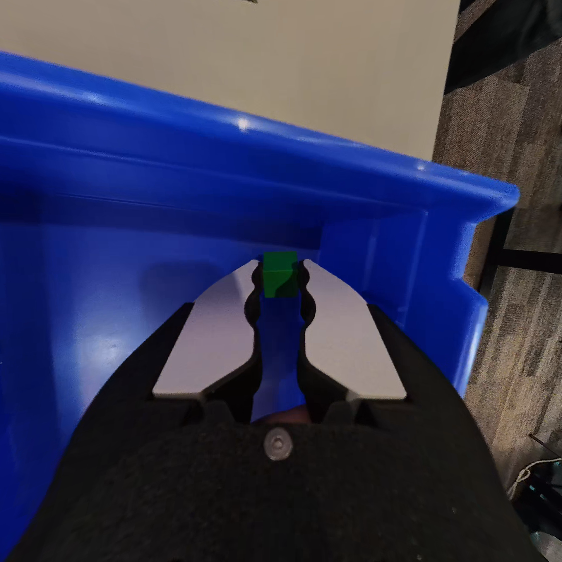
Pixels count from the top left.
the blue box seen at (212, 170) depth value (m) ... 0.07
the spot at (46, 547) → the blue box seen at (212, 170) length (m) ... 0.09
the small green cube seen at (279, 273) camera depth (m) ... 0.13
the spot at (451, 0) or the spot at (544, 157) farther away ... spot at (544, 157)
